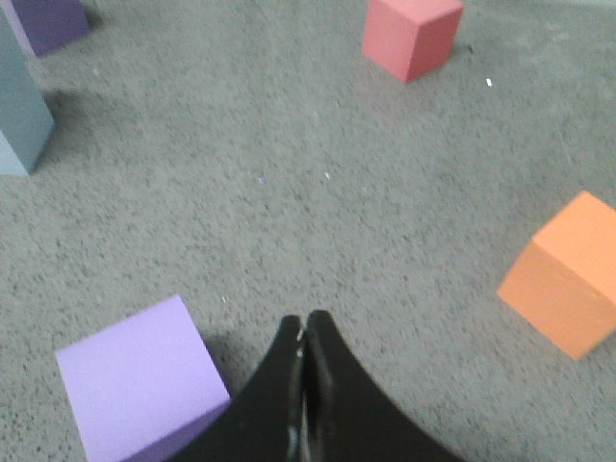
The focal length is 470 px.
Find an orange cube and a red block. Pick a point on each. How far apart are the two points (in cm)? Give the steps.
Orange cube: at (559, 284), depth ≈ 27.3 cm
Red block: at (409, 38), depth ≈ 42.4 cm
Difference across the image ≈ 20.5 cm
Depth difference = 42.4 − 27.3 = 15.1 cm
Distance = √(difference across the image² + depth difference²) = √(20.5² + 15.1²) = 25.5 cm
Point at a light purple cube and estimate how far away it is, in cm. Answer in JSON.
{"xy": [144, 384], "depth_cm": 21.4}
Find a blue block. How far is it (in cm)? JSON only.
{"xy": [26, 122], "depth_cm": 35.8}
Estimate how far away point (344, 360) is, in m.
0.09
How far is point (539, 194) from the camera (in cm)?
37.5
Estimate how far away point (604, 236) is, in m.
0.27
